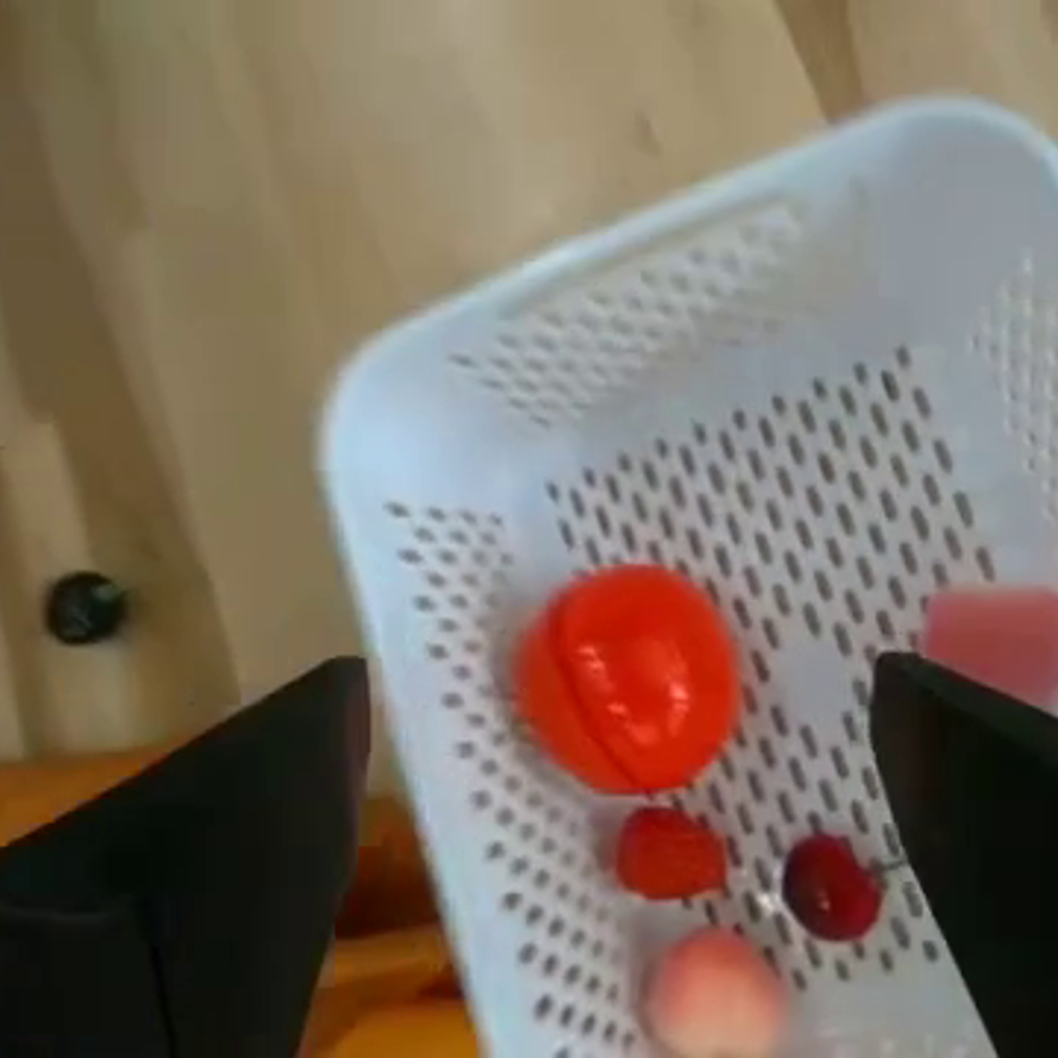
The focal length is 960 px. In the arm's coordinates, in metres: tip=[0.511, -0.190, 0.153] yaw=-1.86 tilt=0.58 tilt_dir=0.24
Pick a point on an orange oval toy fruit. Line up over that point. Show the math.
Orange oval toy fruit: pixel (630, 656)
Where the gripper would land: (764, 673)
Gap right in the image ~ -0.024 m
Gap up in the image ~ 0.004 m
Image right, in the arm's axes = (cos(yaw), sin(yaw)) = (cos(-1.86), sin(-1.86)) = (-0.285, -0.958)
Image up, in the arm's axes = (-sin(yaw), cos(yaw)) = (0.958, -0.285)
Move = gap right * image right + gap up * image up = -0.024 * (-0.285, -0.958) + 0.004 * (0.958, -0.285) = (0.011, 0.022) m
Goal = tip + move = (0.511, -0.190) + (0.011, 0.022) = (0.522, -0.168) m
Length of the move = sqrt(0.011**2 + 0.022**2) = 0.025 m
Lined up already (within 0.02 m)? 0.025 >= 0.02, so no
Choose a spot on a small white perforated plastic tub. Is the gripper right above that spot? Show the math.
Small white perforated plastic tub: pixel (812, 392)
Where the gripper would land: (764, 673)
Gap right in the image ~ 0.015 m
Gap up in the image ~ 0.072 m
Image right, in the arm's axes = (cos(yaw), sin(yaw)) = (cos(-1.86), sin(-1.86)) = (-0.285, -0.958)
Image up, in the arm's axes = (-sin(yaw), cos(yaw)) = (0.958, -0.285)
Move = gap right * image right + gap up * image up = 0.015 * (-0.285, -0.958) + 0.072 * (0.958, -0.285) = (0.065, -0.035) m
Goal = tip + move = (0.511, -0.190) + (0.065, -0.035) = (0.576, -0.225) m
Length of the move = sqrt(0.065**2 + (-0.035)**2) = 0.074 m
Lined up (within 0.02 m)? 0.074 >= 0.02, so no
